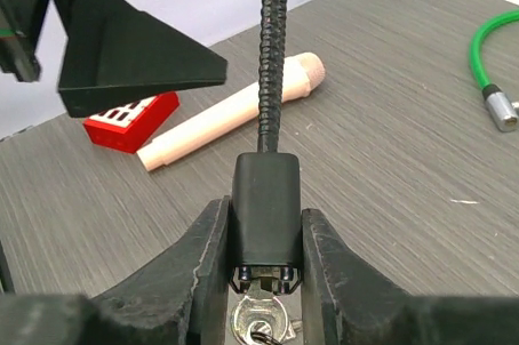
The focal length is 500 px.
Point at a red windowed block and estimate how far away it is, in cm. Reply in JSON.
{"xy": [121, 128], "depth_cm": 54.4}
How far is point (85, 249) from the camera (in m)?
0.468
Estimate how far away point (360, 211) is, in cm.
45.5
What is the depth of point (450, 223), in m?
0.431
